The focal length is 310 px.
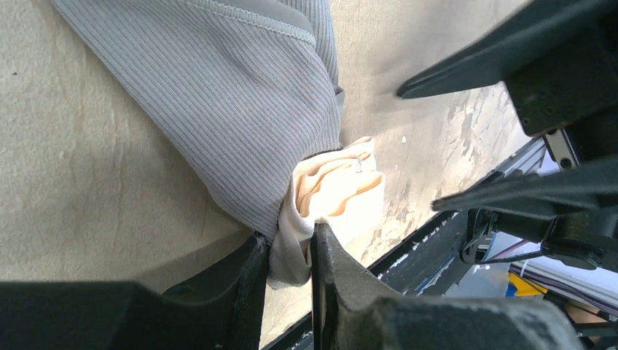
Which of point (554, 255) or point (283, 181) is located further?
point (554, 255)

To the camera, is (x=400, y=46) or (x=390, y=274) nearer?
(x=400, y=46)

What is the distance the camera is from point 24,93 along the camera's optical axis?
8.2 centimetres

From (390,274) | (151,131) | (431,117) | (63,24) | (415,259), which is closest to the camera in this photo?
(63,24)

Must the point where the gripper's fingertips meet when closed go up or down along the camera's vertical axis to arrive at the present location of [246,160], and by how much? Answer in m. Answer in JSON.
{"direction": "up", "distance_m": 0.031}

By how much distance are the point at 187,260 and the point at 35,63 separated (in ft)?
0.277

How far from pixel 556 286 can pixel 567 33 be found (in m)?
0.729

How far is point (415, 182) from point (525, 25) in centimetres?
15.1

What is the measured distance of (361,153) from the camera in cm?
14.9

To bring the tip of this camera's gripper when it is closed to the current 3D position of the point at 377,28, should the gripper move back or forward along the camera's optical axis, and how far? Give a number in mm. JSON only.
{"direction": "forward", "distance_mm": 28}

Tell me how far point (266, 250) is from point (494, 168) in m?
0.422

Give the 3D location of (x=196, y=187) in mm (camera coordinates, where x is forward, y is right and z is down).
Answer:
(125, -47, 4)

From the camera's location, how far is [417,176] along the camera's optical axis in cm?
26.7

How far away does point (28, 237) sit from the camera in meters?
0.091

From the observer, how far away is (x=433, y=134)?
10.49 inches

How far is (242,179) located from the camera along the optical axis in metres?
0.110

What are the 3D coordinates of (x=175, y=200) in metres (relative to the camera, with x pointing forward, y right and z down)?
(0.120, -0.053, 0.009)

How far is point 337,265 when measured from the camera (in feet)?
0.317

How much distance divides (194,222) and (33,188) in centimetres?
5.3

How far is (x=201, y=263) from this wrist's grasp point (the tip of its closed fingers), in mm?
45

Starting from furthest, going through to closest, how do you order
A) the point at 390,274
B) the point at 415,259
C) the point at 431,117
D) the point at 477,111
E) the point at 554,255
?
the point at 554,255 → the point at 477,111 → the point at 415,259 → the point at 390,274 → the point at 431,117

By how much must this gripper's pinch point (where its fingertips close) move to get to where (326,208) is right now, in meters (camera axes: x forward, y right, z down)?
(-0.014, 0.013, -0.012)

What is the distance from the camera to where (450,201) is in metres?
0.148

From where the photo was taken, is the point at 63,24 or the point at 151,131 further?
the point at 151,131

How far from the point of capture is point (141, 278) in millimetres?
119

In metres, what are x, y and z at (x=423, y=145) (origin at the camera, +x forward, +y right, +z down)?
(0.259, 0.091, -0.027)

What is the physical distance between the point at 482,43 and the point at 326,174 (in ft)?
0.304
